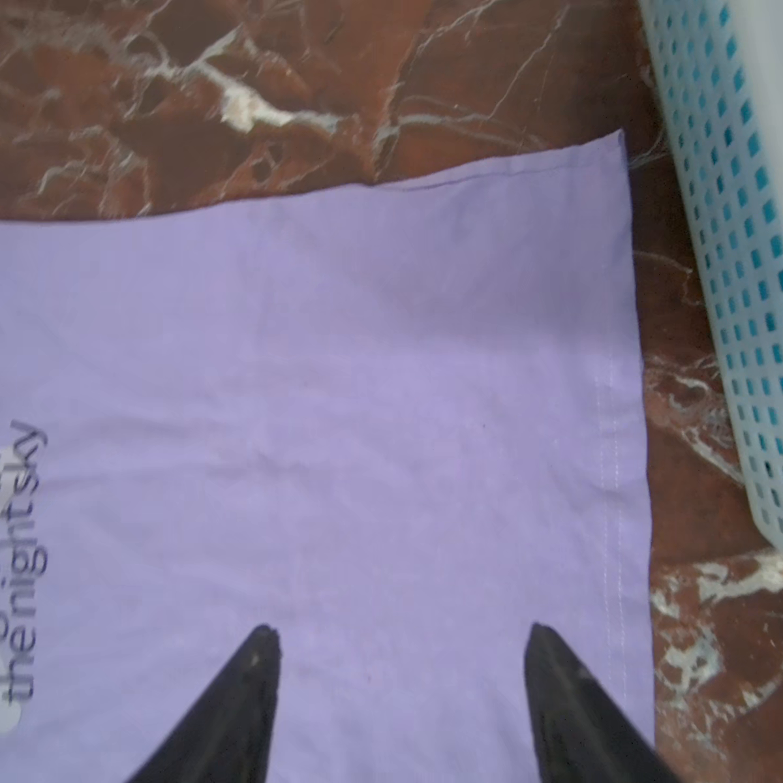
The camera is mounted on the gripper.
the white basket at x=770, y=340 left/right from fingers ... 5.1 inches right
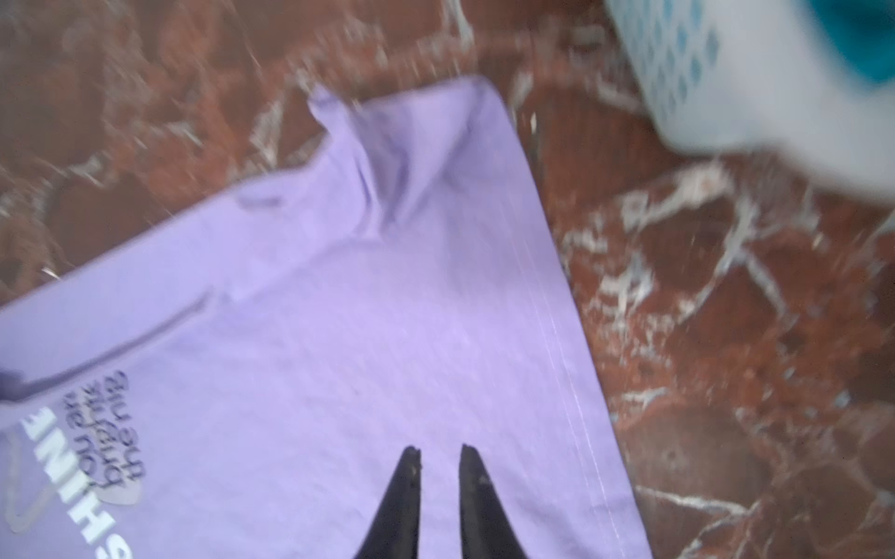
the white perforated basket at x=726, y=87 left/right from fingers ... 3.2 inches right
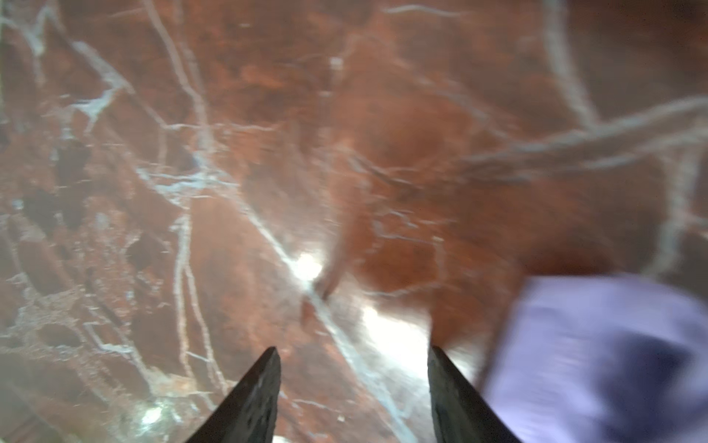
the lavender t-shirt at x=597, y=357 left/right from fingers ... 3.2 inches right
